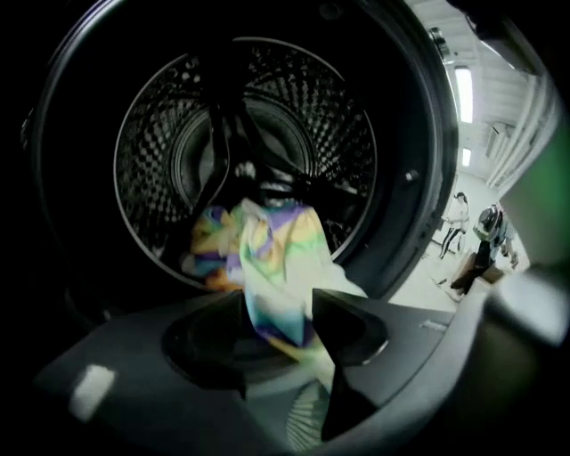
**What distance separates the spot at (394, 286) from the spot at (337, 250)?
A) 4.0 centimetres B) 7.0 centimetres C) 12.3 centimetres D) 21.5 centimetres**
C)

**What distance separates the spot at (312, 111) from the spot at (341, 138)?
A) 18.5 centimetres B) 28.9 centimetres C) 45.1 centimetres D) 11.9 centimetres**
D)

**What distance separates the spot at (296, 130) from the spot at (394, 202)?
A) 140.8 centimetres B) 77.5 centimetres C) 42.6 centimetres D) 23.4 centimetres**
C)

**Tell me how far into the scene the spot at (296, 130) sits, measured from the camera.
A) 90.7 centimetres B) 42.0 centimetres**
B)

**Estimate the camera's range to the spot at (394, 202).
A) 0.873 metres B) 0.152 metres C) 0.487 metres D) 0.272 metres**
B)

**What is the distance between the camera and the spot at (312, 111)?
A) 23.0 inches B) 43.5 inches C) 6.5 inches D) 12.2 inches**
D)

